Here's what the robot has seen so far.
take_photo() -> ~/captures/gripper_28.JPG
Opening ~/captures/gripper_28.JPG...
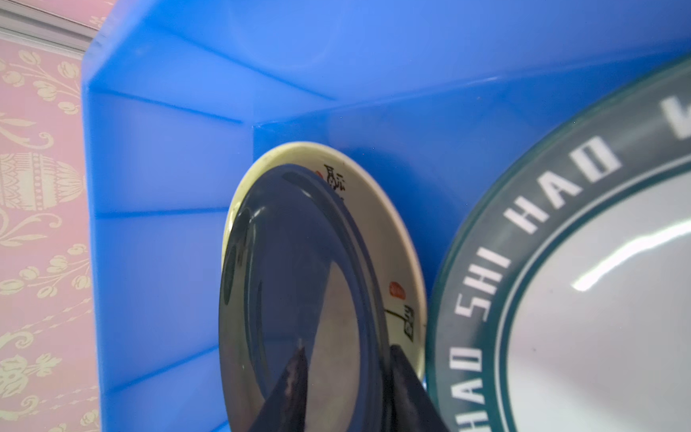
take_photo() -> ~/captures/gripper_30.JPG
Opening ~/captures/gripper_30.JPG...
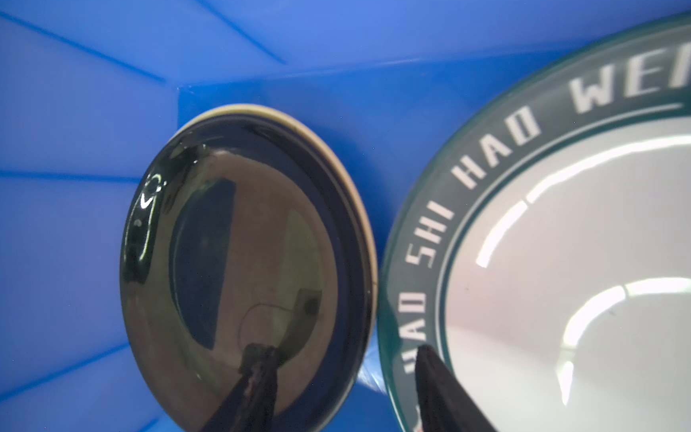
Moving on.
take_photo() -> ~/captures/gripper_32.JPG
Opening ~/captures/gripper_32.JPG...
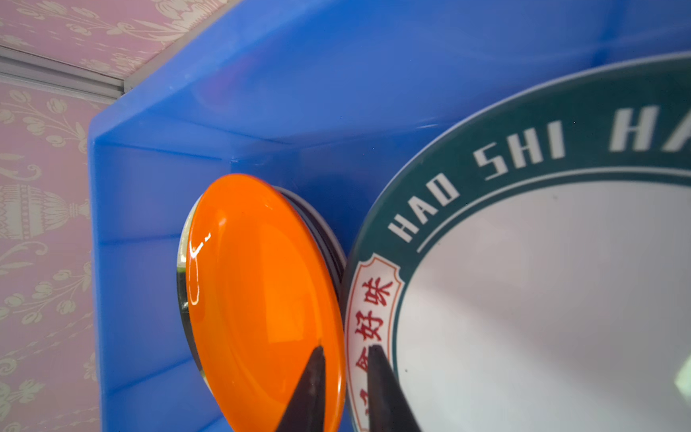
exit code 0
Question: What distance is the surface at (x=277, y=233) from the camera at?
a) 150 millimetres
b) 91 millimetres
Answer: a

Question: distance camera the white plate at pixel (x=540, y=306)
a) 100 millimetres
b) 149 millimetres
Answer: a

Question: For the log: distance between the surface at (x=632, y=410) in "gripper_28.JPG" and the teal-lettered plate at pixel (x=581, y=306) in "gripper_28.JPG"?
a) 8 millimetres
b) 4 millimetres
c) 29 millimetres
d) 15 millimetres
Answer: c

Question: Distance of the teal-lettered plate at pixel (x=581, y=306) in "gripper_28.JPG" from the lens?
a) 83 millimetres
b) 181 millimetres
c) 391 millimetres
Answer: a

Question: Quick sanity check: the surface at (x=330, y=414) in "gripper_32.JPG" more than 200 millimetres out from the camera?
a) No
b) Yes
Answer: a

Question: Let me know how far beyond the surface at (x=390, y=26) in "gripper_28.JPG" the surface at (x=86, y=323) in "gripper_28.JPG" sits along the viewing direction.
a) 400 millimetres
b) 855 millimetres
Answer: a

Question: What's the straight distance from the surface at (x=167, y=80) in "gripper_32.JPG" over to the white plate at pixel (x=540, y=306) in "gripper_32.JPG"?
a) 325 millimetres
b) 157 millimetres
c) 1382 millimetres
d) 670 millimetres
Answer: b

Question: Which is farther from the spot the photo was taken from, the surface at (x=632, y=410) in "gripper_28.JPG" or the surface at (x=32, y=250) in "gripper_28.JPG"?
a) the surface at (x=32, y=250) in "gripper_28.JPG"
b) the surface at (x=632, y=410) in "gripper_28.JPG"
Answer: a

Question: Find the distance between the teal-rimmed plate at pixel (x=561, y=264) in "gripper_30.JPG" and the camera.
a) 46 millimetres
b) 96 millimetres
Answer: b

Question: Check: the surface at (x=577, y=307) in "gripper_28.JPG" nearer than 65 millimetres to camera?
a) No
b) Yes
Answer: a

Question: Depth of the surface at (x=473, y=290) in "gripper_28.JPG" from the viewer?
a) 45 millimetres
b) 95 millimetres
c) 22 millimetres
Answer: b

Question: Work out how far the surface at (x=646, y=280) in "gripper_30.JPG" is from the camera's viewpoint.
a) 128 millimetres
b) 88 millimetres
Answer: b

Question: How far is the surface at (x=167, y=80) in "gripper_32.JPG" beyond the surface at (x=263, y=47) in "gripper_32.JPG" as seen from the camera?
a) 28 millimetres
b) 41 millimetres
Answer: a

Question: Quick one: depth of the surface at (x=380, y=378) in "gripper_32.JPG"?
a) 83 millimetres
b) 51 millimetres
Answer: a

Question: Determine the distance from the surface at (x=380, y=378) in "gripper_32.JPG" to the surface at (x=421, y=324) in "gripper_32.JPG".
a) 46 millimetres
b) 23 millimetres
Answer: a

